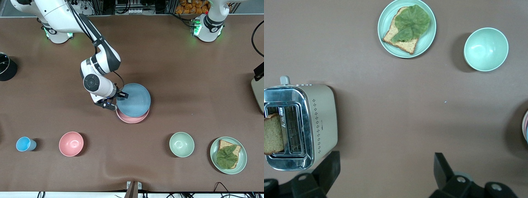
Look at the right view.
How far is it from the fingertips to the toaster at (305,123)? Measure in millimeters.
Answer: I'd put it at 380 millimeters.
